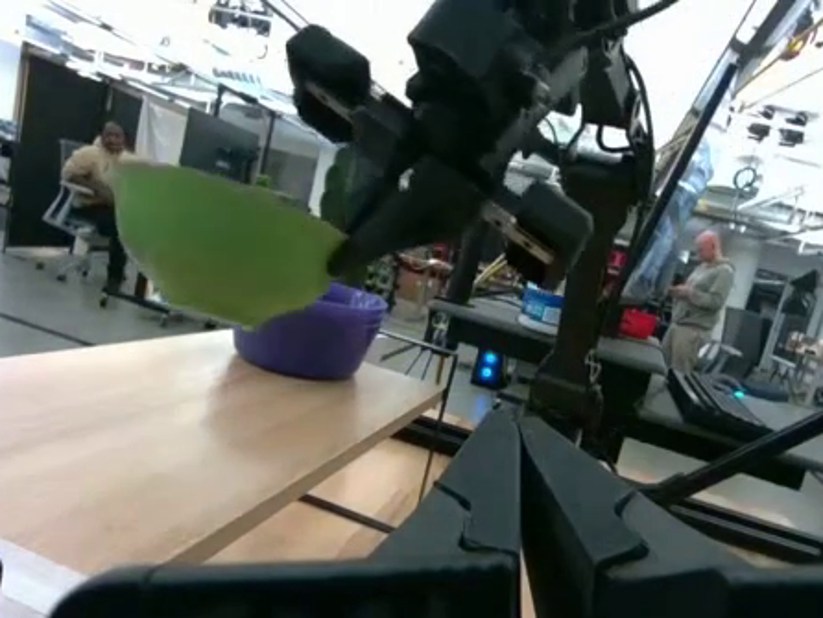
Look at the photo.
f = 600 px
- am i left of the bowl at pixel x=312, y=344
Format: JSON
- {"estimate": false}
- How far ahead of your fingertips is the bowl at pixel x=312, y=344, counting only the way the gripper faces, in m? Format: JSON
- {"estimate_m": 0.312}
